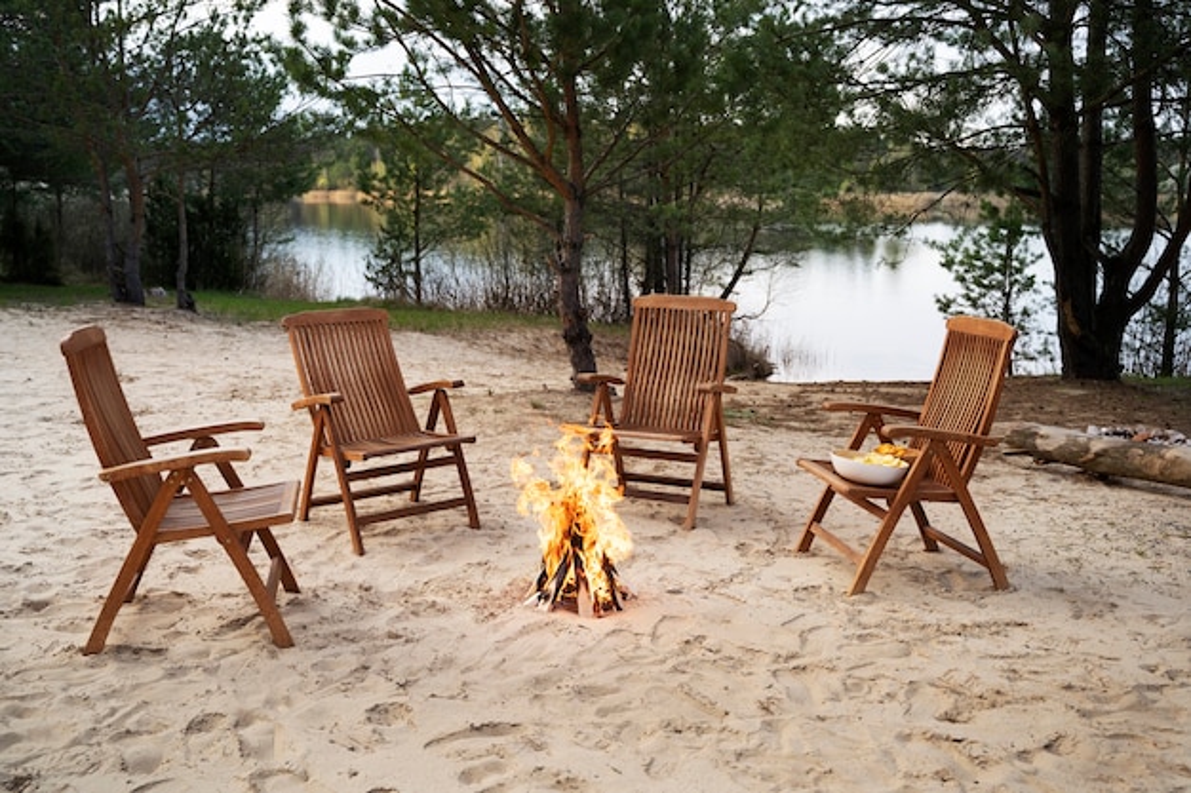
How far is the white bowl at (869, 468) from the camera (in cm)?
403.5
